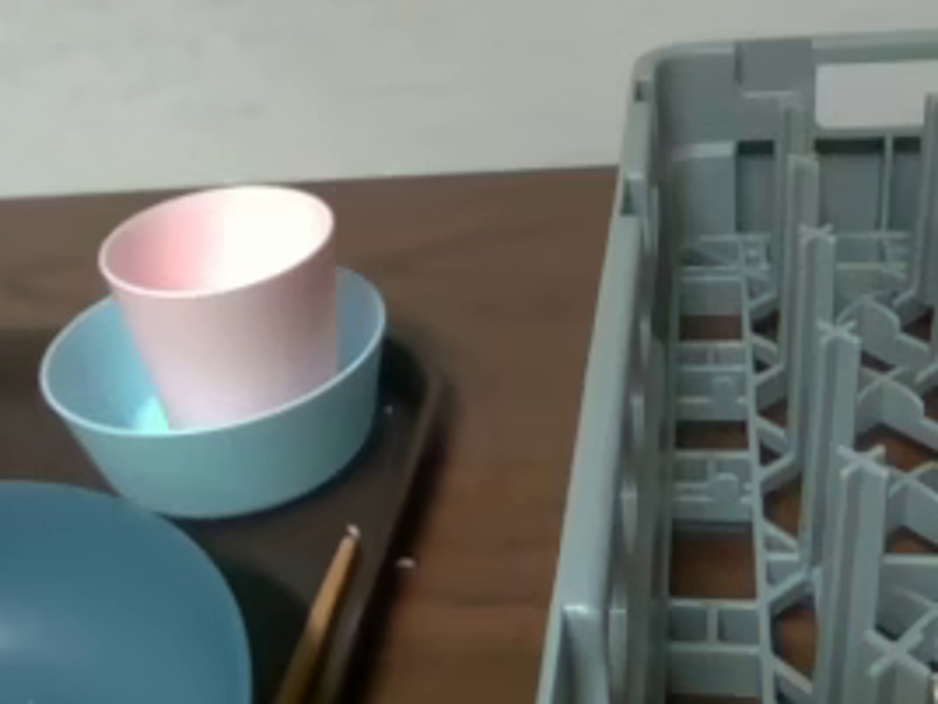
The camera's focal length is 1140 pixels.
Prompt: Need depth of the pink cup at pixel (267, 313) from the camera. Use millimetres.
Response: 348

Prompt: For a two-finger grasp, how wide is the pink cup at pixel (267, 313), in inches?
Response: 2.7

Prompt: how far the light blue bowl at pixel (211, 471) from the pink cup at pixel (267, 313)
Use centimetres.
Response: 5.5

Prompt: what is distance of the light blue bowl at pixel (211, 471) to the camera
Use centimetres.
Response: 36.0

